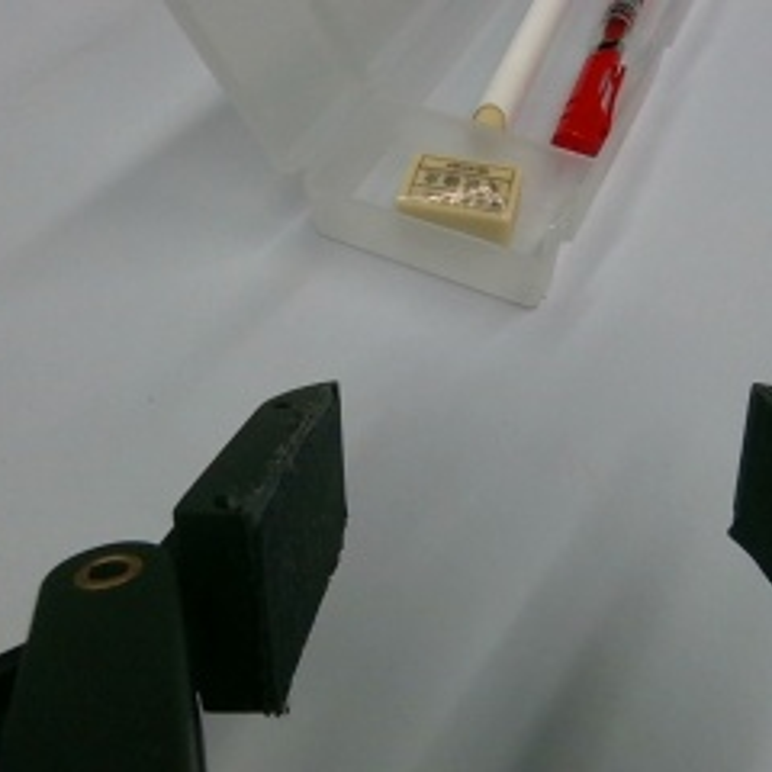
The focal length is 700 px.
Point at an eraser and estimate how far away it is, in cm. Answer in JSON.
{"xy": [458, 194], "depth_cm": 19.5}
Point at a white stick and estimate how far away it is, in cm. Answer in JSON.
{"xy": [522, 69], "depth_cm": 22.9}
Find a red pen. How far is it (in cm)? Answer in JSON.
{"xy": [596, 101], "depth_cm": 22.1}
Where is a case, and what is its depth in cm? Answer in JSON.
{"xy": [445, 258], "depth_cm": 18.8}
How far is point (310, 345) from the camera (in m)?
0.185
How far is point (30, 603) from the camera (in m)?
0.149
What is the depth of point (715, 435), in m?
0.172
